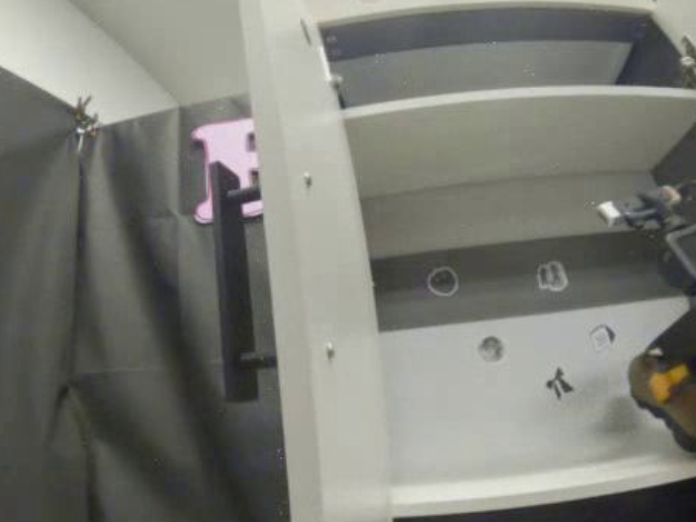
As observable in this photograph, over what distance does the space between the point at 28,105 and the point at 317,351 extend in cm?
137.2

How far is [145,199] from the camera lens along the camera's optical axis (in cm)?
122.4

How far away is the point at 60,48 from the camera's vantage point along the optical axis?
172.3 centimetres

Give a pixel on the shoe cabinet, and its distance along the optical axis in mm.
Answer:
(516, 136), 623 mm

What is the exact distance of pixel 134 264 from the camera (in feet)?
3.799

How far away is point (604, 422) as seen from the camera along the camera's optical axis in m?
0.638

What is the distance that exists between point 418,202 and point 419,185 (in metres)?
0.031

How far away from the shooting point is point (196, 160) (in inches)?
49.61

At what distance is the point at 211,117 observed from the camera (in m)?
1.317

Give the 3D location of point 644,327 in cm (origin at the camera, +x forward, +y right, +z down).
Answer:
(66.4, 46.8, 8.9)

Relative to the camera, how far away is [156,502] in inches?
37.04

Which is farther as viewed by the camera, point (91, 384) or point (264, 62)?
point (91, 384)

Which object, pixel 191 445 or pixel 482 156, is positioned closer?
pixel 482 156

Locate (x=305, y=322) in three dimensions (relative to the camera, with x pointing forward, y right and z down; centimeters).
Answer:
(20.5, -1.8, 2.9)

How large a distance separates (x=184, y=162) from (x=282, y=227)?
115.3cm

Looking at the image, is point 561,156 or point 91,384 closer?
point 561,156

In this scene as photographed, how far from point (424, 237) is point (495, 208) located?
0.416 feet

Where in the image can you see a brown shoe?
(693, 405)

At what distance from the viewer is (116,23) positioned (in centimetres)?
219.7
